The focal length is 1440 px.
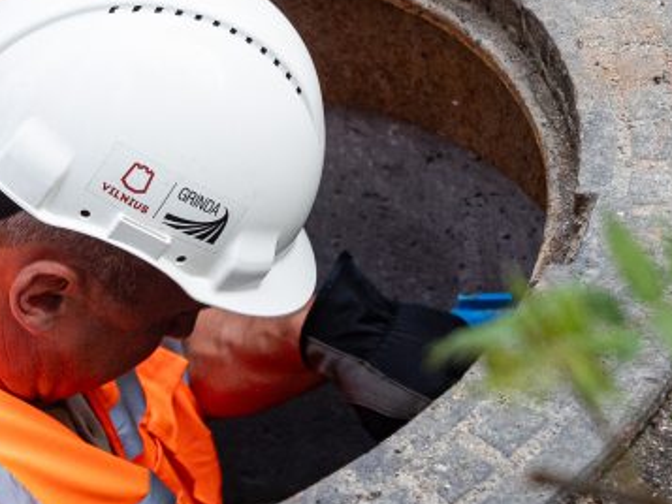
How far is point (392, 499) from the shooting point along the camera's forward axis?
216 cm

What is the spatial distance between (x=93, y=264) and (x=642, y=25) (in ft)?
3.96

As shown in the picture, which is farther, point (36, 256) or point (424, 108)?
point (424, 108)

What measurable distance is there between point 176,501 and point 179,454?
256 mm

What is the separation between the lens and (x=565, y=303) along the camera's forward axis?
934 millimetres

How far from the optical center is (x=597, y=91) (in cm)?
277

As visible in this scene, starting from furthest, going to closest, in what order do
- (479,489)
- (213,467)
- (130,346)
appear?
(213,467) > (130,346) > (479,489)

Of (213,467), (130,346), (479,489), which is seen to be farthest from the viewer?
(213,467)

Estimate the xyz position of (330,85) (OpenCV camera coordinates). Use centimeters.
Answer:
(-2, -43, 375)

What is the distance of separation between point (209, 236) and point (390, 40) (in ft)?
4.02

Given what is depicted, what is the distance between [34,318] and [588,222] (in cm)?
96

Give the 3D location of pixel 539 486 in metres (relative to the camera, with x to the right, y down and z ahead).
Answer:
(0.30, 0.34, 2.14)

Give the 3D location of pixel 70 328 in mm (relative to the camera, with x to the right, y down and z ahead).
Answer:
(-470, 135, 2518)

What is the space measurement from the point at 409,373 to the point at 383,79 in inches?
38.4

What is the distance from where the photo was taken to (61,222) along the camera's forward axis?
2384mm

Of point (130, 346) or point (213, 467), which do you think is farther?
point (213, 467)

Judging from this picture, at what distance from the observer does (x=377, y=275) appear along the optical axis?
4.07 meters

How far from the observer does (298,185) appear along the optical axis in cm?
251

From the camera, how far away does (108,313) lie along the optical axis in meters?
2.52

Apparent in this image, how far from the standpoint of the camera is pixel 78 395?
9.21ft

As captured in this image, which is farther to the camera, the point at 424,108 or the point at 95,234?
the point at 424,108

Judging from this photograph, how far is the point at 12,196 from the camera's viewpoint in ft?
7.77

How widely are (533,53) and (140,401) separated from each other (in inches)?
43.3
